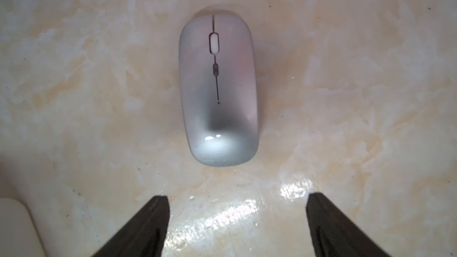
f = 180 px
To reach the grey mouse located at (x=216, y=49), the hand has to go left.
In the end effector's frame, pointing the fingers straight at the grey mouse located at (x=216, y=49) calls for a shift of 1.4cm left and 6.1cm up.
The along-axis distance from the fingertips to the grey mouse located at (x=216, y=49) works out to 7.3cm.
